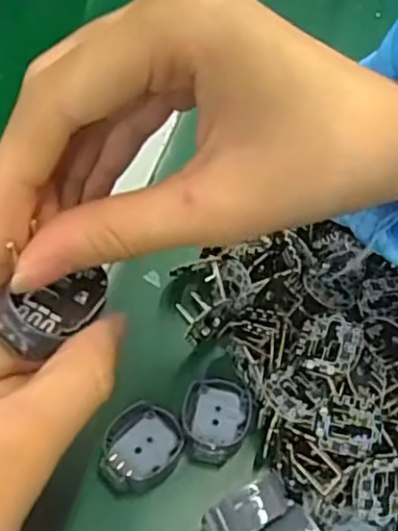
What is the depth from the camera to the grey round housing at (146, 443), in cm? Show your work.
Opposite edges: (141, 401), (141, 493)
Actual size parallel to the image plane: about 3.3 cm
Size in the image = 493 - 401 = 92 px
Focal length: about 640 px
Depth = focal length * actual size / size in the image = 640 * 3.3 / 92 = 23.0 cm
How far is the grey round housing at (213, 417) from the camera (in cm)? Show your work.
Opposite edges: (217, 378), (217, 467)
Actual size parallel to the image plane: about 3.3 cm
Size in the image = 467 - 378 = 89 px
Depth = focal length * actual size / size in the image = 640 * 3.3 / 89 = 23.7 cm
